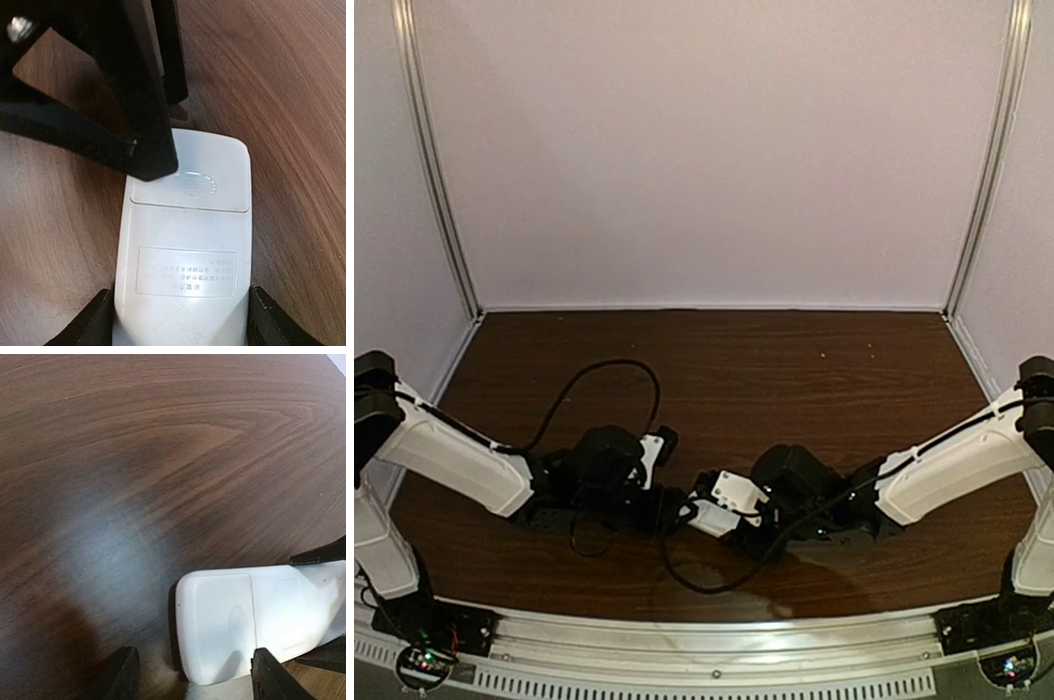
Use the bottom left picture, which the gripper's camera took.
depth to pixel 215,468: 14.6 centimeters.
